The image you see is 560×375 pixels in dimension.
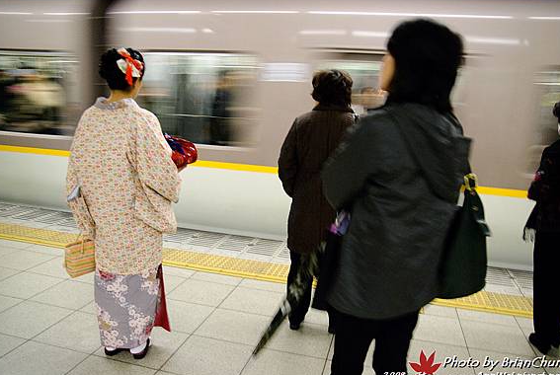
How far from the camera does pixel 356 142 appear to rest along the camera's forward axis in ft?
4.28

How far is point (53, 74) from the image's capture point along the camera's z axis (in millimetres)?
4734

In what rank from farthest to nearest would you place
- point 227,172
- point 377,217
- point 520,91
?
point 227,172
point 520,91
point 377,217

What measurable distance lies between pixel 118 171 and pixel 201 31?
246cm

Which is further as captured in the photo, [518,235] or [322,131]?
[518,235]

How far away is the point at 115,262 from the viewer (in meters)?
2.21

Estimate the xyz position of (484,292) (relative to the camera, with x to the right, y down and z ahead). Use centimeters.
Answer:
(166, 85, 350)

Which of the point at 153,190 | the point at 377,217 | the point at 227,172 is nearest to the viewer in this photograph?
the point at 377,217

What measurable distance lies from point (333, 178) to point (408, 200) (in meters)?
0.24

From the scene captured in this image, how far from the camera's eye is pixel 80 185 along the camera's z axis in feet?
7.08

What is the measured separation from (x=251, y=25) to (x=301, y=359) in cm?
292

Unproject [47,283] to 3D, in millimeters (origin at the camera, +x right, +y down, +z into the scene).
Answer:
(-1742, 723, 3277)

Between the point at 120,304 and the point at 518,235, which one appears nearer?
the point at 120,304

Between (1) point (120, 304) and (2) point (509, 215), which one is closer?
(1) point (120, 304)

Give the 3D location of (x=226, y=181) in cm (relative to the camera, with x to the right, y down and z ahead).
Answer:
(-52, -6, 426)

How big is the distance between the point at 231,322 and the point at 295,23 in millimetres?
2601

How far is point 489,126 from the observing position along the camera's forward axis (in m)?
3.64

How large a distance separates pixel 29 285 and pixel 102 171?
1705 mm

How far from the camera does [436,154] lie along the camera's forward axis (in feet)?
4.23

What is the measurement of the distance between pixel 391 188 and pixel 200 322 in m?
1.96

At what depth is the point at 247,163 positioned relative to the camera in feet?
13.6

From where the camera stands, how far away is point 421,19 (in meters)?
1.27

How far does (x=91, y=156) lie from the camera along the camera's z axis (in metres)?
2.10
